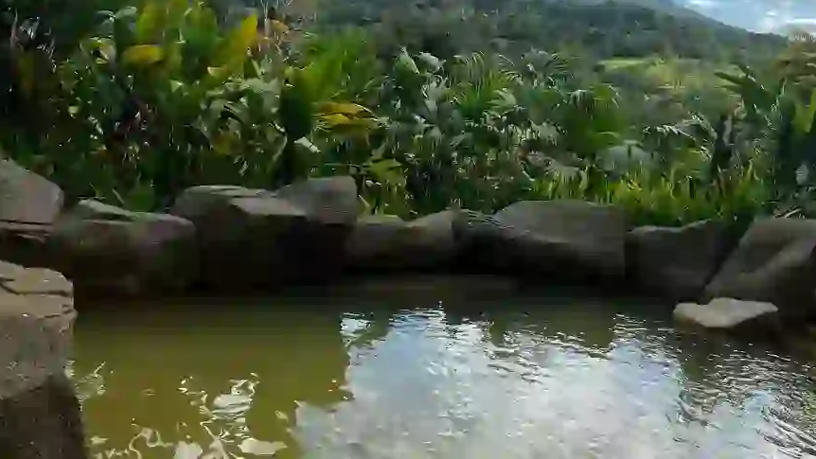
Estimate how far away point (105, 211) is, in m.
3.643
